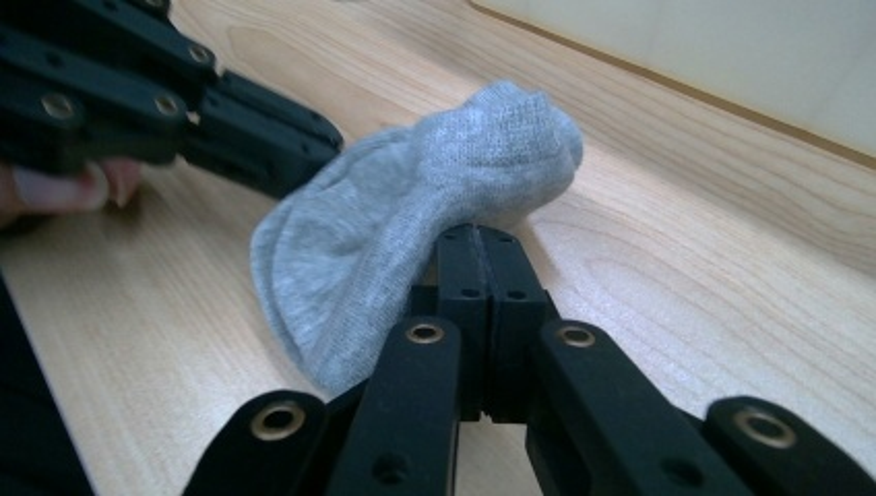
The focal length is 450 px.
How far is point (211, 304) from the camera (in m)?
0.143
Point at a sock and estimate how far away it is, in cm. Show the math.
Location: (414, 195)
Edges: (278, 331), (531, 94)
Span in the image = sqrt((531 - 278)^2 + (331 - 94)^2) = 347 px
Physical span: about 7.7 cm
Distance from the camera = focal length * physical span / span in the image = 450 * 7.7 / 347 = 10.0 cm
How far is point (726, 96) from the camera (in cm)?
15.5
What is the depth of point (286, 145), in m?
0.130
